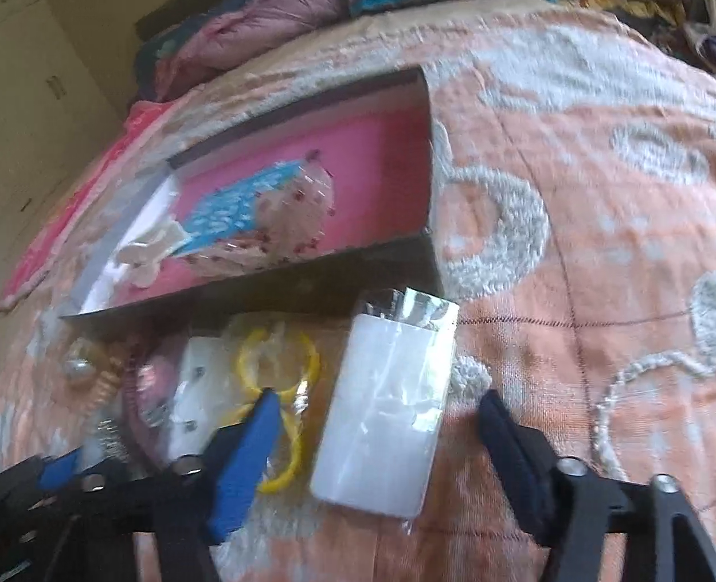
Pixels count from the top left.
tray pixel - (382,252)
depth reading for the point at (298,487) - 12.2 cm.
camera depth of the point at (189,69) - 102.0 cm.
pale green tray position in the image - Not in view.
